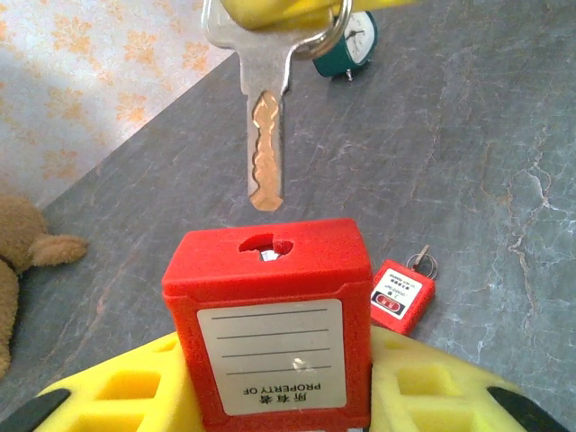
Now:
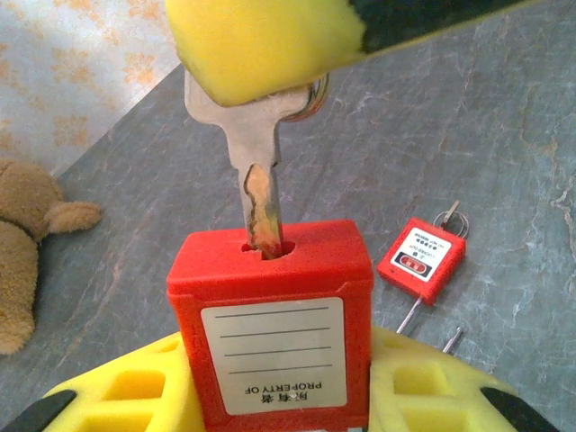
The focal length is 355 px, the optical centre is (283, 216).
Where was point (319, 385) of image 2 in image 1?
moved
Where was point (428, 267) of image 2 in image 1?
[402, 306]
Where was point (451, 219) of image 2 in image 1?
[422, 261]
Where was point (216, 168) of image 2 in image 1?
[203, 207]
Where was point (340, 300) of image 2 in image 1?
moved
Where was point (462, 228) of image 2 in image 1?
[431, 269]
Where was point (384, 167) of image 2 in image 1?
[362, 211]
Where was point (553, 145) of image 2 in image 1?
[508, 196]
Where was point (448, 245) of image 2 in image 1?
[419, 285]
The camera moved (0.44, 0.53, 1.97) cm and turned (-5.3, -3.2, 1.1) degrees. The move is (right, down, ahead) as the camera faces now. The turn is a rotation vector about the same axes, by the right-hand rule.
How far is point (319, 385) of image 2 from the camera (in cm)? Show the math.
In image 1: it moved, so can't triangulate
Estimated depth ≈ 7.1 cm
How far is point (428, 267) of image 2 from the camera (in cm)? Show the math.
In image 1: (402, 306)
Lens distortion: small
Without the rotation = (402, 306) rotated by (5.3, 3.2, -1.1) degrees = (423, 271)
Parallax in x = 423 − 428 = -5 px, too small to triangulate
Estimated depth ≈ 21.9 cm
